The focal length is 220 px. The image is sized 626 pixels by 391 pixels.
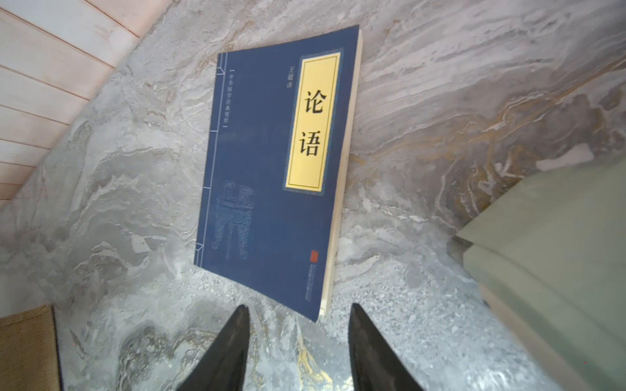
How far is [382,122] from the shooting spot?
0.153m

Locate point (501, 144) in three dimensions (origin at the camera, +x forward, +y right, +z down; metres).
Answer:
(0.126, 0.115, -0.026)

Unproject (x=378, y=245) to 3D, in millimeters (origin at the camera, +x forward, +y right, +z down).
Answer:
(150, 53, 34)

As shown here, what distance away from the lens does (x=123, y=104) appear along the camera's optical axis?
28.8cm

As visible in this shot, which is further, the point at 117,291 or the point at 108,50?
the point at 108,50

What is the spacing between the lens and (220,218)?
19.5 centimetres

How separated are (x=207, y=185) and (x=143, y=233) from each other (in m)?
0.121

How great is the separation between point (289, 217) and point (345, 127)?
71 millimetres

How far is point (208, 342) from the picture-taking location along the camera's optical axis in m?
0.207

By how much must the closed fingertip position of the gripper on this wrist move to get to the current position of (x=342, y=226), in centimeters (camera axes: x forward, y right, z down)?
(6.5, 3.0, -2.7)

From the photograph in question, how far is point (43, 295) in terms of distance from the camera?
355mm

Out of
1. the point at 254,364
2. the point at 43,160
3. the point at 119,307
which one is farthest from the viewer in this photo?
the point at 43,160

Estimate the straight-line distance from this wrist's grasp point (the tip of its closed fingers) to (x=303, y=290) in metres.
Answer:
0.055

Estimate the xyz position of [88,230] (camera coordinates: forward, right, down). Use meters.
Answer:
(0.306, -0.297, 0.050)

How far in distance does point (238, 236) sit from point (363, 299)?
10.8cm

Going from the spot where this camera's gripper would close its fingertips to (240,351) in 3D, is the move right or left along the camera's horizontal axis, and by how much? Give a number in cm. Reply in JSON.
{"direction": "left", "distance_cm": 2.2}

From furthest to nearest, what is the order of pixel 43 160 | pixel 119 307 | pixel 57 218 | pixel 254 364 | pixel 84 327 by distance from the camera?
pixel 43 160
pixel 57 218
pixel 84 327
pixel 119 307
pixel 254 364

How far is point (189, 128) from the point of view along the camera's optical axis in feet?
0.765

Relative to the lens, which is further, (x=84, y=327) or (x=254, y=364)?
(x=84, y=327)

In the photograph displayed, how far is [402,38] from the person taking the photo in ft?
0.492

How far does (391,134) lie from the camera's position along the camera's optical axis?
0.491ft

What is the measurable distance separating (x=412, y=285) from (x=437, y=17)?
16.3 cm

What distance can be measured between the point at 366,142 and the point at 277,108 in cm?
7.4

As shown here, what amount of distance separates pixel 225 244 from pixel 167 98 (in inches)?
6.96

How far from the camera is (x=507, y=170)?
0.405ft

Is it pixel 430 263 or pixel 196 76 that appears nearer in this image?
pixel 430 263

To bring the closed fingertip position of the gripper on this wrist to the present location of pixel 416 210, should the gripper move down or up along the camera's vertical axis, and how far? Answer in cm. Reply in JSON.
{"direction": "up", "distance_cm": 4.0}
